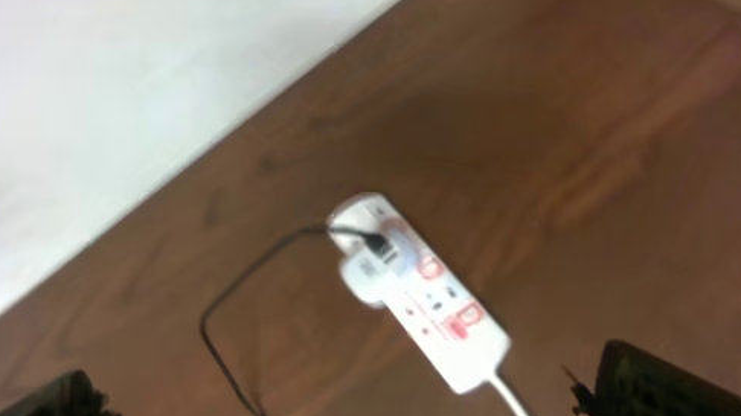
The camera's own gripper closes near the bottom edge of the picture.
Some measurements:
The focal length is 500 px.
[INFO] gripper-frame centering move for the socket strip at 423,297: right 0.083 m, then down 0.180 m
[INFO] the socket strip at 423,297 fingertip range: 0.368 m
